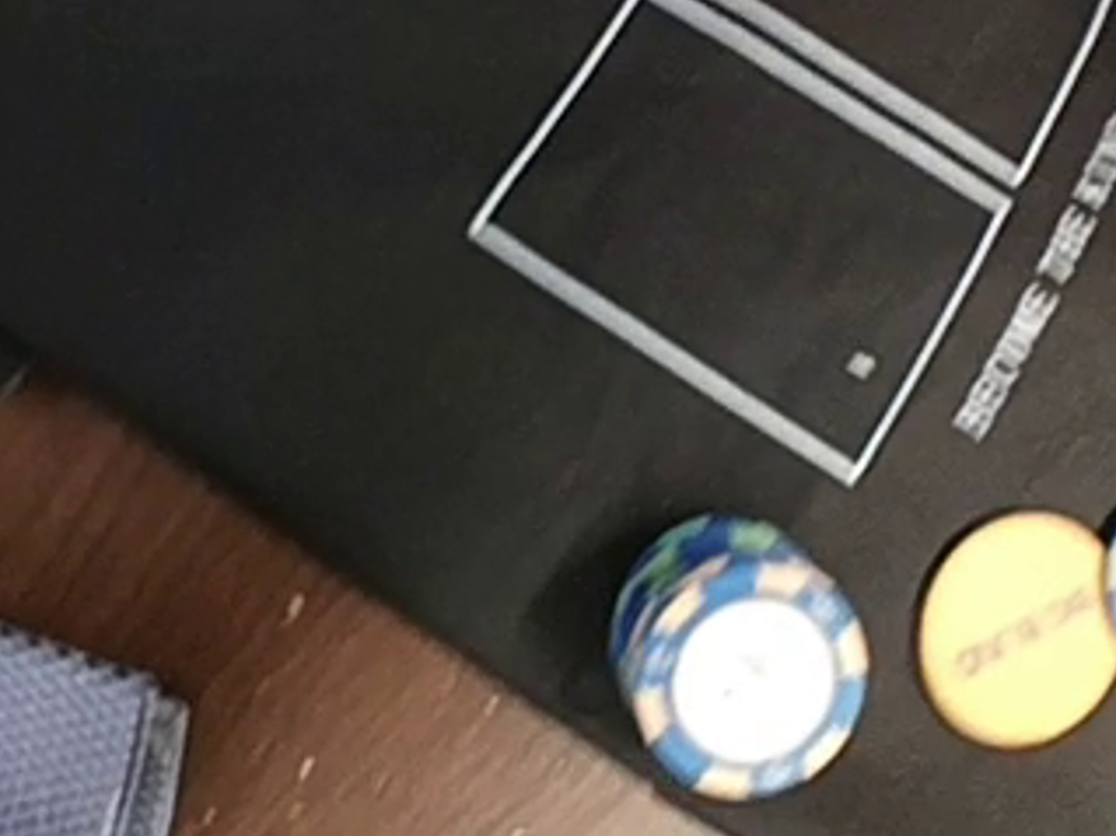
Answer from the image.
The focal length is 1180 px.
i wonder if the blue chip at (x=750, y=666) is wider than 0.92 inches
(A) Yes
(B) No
A
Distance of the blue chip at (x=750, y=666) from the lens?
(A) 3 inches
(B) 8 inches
B
